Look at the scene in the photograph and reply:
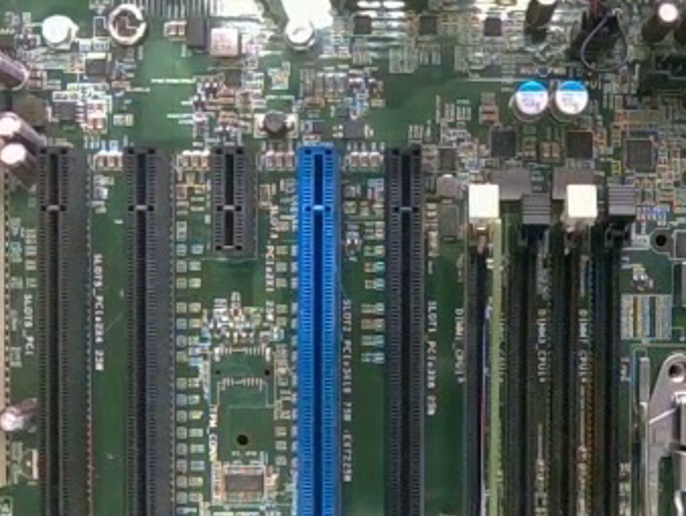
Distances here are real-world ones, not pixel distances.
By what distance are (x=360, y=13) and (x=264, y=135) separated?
3.8 centimetres

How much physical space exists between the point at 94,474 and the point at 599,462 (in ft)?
0.410

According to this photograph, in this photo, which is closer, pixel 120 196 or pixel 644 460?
pixel 644 460

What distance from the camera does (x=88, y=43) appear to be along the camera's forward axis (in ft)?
0.694

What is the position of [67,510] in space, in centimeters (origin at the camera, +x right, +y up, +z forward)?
(-6.6, -6.1, 19.7)

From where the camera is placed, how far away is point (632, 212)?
174 millimetres

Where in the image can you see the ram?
(496, 403)

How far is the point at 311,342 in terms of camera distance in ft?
0.630

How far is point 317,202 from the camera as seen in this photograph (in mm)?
194

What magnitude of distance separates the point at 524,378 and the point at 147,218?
100 mm

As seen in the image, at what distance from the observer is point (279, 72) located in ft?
0.675

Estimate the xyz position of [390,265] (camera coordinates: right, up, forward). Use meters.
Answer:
(0.012, -0.002, 0.197)

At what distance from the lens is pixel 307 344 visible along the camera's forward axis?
0.630 feet

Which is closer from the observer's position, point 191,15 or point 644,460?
point 644,460

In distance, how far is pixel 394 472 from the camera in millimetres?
192

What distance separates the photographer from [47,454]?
19.9 centimetres
